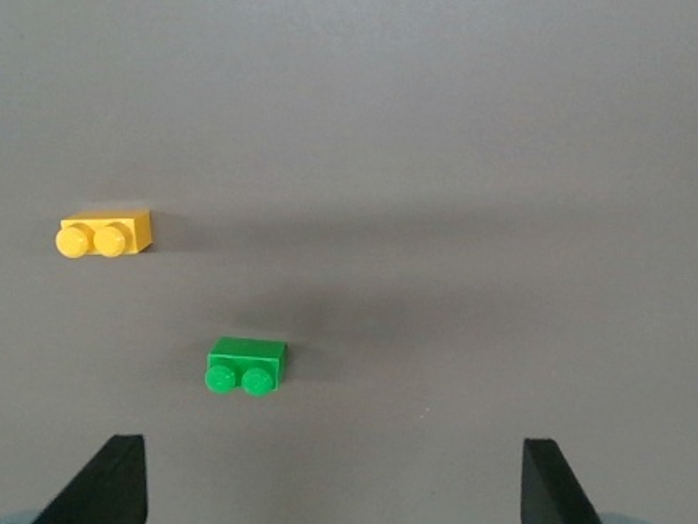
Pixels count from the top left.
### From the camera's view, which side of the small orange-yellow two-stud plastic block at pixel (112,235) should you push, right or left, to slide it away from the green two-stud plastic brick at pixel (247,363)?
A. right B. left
A

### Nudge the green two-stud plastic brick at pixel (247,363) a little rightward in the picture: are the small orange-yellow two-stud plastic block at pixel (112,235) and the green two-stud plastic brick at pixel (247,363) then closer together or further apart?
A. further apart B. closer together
A

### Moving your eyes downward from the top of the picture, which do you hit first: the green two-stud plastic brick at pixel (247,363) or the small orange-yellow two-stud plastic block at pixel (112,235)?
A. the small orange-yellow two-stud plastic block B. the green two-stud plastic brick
A

